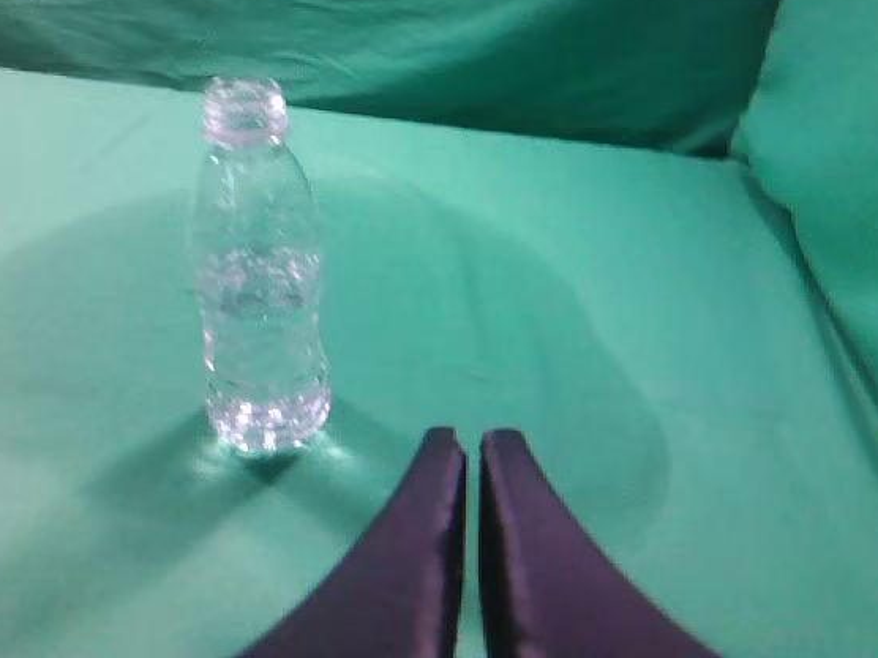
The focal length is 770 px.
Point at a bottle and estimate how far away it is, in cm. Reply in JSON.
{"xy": [255, 239], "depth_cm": 33.4}
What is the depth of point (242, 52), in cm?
75.5
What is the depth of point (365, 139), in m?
0.689
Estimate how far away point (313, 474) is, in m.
0.367
